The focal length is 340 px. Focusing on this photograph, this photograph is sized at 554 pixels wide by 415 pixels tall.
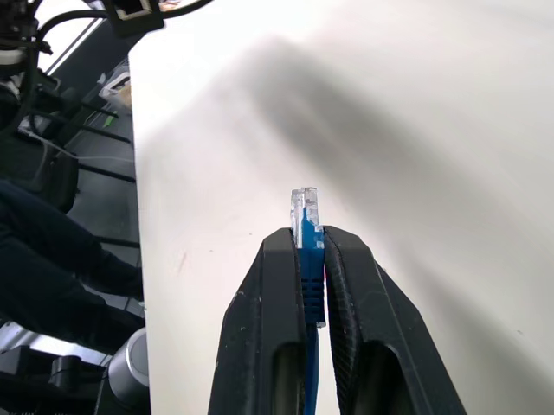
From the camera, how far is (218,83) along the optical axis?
0.37 metres

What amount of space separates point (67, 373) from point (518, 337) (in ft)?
1.76

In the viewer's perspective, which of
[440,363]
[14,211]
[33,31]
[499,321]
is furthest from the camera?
[14,211]

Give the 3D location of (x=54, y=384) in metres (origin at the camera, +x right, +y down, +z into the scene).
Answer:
(-0.291, 0.237, 0.450)

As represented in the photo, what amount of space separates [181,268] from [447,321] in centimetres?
18.4

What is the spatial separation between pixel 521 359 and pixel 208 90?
1.140ft

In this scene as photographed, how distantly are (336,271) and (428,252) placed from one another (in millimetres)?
115

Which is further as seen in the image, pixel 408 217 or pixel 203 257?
pixel 203 257

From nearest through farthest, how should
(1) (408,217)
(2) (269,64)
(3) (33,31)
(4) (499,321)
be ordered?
(4) (499,321) → (1) (408,217) → (3) (33,31) → (2) (269,64)

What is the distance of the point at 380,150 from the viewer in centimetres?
21.6

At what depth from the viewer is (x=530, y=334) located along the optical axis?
0.445ft

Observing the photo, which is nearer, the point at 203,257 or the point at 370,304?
the point at 370,304

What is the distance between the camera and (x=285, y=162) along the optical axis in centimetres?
25.4

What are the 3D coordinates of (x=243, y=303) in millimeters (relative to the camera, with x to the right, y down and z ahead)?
(-6, 19, 67)

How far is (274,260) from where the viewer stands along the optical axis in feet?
0.25

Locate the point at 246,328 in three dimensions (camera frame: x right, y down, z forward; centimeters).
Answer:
(-0.5, 2.2, 6.2)

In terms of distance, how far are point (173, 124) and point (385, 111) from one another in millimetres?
240

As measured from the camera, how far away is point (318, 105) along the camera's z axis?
265 millimetres

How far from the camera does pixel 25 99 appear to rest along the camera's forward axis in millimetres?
270

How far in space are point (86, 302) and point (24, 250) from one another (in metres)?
0.20

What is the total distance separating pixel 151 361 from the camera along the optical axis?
0.23 m

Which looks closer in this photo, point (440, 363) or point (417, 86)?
point (440, 363)

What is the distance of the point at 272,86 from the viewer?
0.31m
